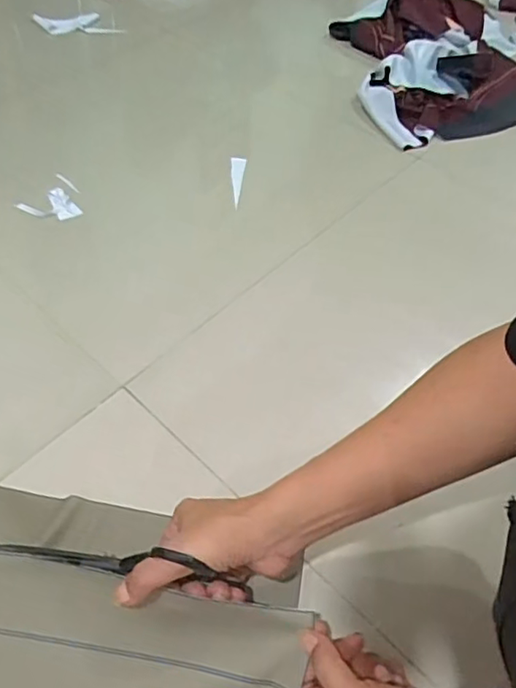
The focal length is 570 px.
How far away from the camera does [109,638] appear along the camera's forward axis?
0.489 metres

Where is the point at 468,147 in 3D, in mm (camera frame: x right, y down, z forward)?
(341, -320, 929)

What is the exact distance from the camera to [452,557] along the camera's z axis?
54.7 cm

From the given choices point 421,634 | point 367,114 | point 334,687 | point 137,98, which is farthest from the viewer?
point 137,98

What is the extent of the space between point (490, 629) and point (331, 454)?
0.215 m

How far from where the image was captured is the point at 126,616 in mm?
488

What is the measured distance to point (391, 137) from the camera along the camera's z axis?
0.940 meters

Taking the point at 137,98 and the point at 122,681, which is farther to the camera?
the point at 137,98

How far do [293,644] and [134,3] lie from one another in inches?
48.74

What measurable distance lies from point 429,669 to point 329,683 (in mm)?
126

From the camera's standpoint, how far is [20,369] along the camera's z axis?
0.653 m

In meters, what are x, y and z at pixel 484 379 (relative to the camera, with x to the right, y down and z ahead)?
(0.165, 0.025, 0.427)

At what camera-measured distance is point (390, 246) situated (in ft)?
2.587

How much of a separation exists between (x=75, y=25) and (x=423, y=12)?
0.670 metres

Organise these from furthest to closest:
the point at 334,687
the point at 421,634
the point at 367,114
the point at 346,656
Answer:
the point at 367,114 → the point at 421,634 → the point at 346,656 → the point at 334,687

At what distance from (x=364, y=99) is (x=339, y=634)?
2.698 feet

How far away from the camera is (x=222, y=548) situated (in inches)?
17.55

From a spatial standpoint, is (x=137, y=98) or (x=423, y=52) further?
(x=137, y=98)

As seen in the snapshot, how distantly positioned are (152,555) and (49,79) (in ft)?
3.943

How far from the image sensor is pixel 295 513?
0.449 m

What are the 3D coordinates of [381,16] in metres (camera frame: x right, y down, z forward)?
(0.244, -0.649, 1.110)

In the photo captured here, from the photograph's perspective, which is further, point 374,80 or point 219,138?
point 219,138

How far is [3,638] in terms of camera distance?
49.0 cm
